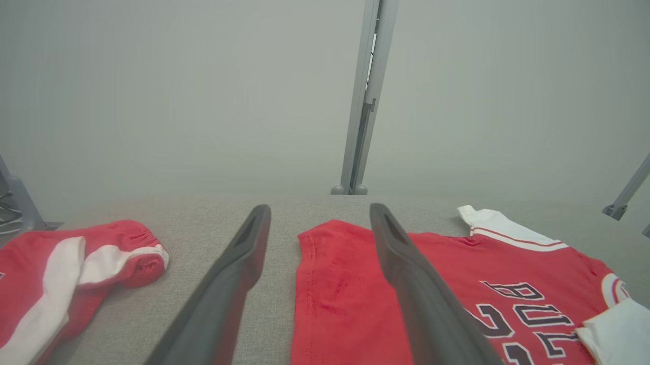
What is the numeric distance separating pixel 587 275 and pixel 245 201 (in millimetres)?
507

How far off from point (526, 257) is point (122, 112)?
2.861 ft

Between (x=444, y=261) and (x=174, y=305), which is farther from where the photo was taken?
(x=444, y=261)

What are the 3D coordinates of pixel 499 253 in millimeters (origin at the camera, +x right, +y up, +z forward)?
(239, -83, 341)

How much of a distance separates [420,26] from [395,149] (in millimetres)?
312

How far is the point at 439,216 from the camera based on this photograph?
0.43 meters

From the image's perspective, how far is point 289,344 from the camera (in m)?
0.22

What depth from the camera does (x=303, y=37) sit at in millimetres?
565

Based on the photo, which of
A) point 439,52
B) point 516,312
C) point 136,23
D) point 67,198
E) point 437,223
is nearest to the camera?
point 516,312

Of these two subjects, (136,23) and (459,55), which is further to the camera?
(459,55)

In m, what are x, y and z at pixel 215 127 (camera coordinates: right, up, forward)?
(-0.289, 0.174, 0.644)

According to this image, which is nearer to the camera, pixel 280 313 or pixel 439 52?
pixel 280 313

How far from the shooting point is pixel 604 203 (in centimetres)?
87.7

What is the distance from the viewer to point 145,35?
0.52m

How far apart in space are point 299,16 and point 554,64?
0.68 meters

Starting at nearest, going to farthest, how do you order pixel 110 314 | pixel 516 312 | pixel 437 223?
pixel 110 314, pixel 516 312, pixel 437 223

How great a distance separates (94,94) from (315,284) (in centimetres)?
70.8

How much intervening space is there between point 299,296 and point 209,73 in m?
0.57

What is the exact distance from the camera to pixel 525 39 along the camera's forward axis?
0.60 meters

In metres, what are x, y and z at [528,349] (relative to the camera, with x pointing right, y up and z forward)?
(0.192, -0.148, 0.228)

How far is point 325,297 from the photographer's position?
0.819 ft

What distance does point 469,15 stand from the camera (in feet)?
1.89

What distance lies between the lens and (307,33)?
1.847 ft
